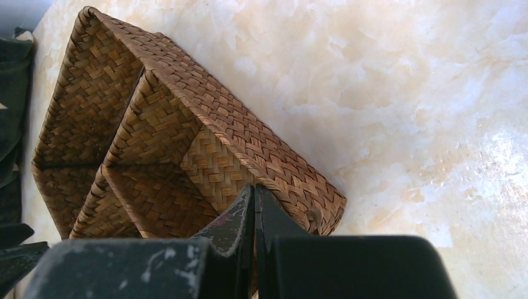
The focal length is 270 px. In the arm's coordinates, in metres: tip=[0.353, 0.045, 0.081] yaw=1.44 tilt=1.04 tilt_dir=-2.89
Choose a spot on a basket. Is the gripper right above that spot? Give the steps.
Basket: at (154, 146)
Where the gripper would land: (305, 182)
Offset right in the picture ≈ -0.117 m
Offset up in the picture ≈ 0.028 m
Picture right, in the arm's axes = (cos(yaw), sin(yaw)) = (cos(1.44), sin(1.44)) = (0.130, 0.991)
Picture up, in the arm's axes = (-sin(yaw), cos(yaw)) = (-0.991, 0.130)
Move = offset right × picture right + offset up × picture up = -0.117 × (0.130, 0.991) + 0.028 × (-0.991, 0.130) = (-0.043, -0.112) m
New position = tip + move = (0.353, 0.045) + (-0.043, -0.112) = (0.310, -0.067) m
Distance to move = √((-0.043)² + (-0.112)²) = 0.120 m
Lined up (within 0.02 m)? 0.120 ≥ 0.02, so no
